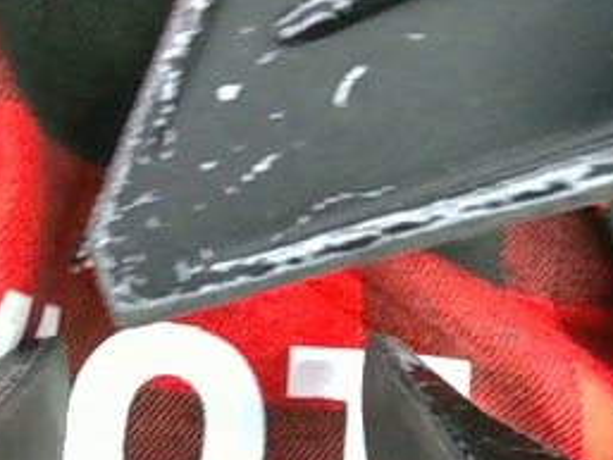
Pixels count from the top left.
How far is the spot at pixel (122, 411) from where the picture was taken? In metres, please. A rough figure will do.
0.15 metres

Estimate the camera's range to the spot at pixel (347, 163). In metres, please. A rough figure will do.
0.09 metres

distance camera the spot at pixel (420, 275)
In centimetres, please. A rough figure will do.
16 centimetres

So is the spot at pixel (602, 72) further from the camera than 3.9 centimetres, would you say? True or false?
True

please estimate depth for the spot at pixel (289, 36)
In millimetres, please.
90 millimetres

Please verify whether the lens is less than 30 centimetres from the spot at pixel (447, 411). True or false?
True

